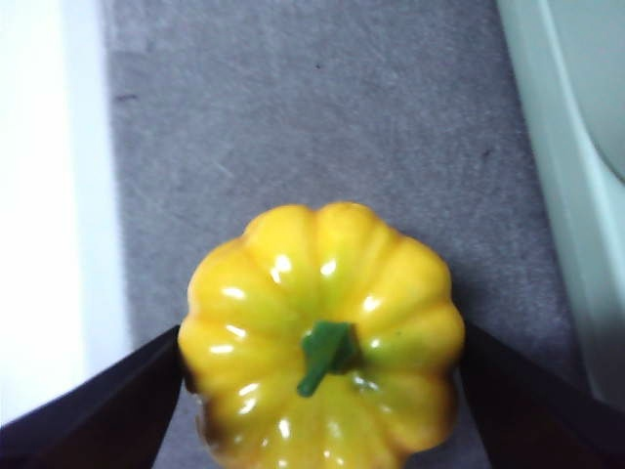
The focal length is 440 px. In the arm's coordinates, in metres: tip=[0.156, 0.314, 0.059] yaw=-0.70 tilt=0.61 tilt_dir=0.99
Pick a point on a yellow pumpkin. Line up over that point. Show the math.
Yellow pumpkin: pixel (322, 333)
Where the gripper would land: (323, 339)
Gap right in the picture ~ 0.002 m
Gap up in the picture ~ 0.001 m
Picture right, in the arm's axes = (cos(yaw), sin(yaw)) = (cos(-0.70), sin(-0.70)) = (0.765, -0.644)
Picture up, in the arm's axes = (-sin(yaw), cos(yaw)) = (0.644, 0.765)
Move = gap right * picture right + gap up * picture up = 0.002 * (0.765, -0.644) + 0.001 * (0.644, 0.765) = (0.002, -0.001) m
Goal = tip + move = (0.156, 0.314) + (0.002, -0.001) = (0.158, 0.313) m
Distance to move = sqrt(0.002**2 + (-0.001)**2) = 0.002 m
Already lined up (within 0.02 m)? 0.002 < 0.02, so yes
